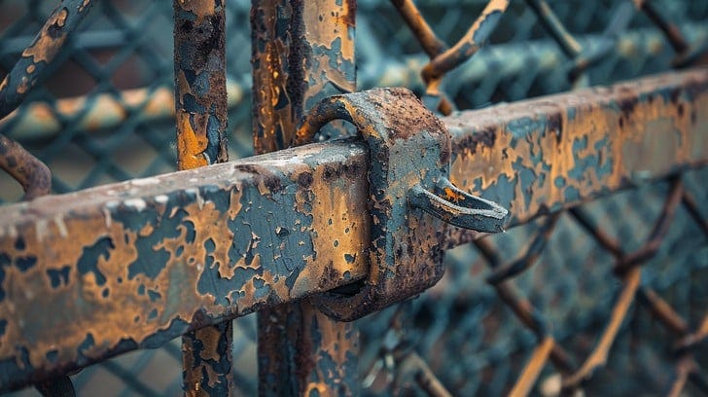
Operator: What's the depth of the metal latch in this frame (meters)?
Robot: 0.446
